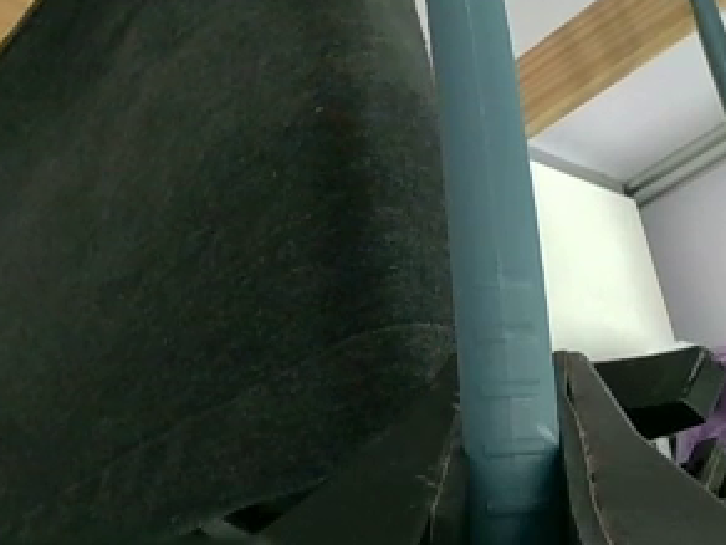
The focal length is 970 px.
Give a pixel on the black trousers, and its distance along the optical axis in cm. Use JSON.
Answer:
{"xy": [177, 222], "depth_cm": 22.2}

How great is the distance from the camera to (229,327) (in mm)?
199

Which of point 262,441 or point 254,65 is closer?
point 262,441

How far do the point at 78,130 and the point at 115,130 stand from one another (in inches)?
0.72

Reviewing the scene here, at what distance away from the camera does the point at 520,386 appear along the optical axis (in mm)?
105

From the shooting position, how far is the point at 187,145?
0.747 ft

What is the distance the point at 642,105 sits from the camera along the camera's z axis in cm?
101.8

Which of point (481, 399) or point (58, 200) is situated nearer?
point (481, 399)

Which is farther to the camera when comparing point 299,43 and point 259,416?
point 299,43

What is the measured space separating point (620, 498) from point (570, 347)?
2.789 ft

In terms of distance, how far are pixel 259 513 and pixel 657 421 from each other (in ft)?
0.39

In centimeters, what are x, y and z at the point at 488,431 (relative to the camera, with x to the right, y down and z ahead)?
(1.4, 1.7, 10.4)

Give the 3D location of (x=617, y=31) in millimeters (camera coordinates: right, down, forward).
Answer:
(141, -134, 523)

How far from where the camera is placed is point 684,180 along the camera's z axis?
1.13m

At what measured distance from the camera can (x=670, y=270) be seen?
44.63 inches

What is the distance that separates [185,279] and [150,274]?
0.01 meters

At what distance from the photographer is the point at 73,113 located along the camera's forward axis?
0.891ft

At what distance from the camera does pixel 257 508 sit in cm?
18.1
